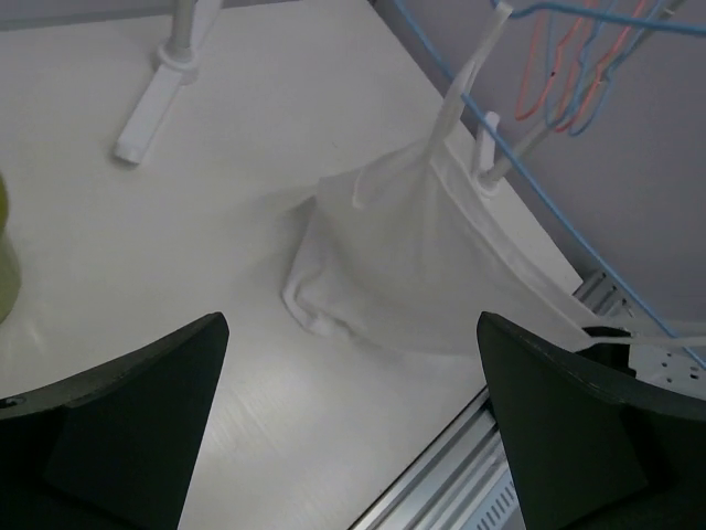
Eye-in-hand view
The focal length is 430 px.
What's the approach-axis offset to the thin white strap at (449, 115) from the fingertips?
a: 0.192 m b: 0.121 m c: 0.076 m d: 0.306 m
a
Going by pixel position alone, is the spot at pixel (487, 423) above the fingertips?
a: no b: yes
a
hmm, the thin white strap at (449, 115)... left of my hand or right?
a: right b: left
a
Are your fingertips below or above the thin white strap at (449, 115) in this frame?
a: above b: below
b
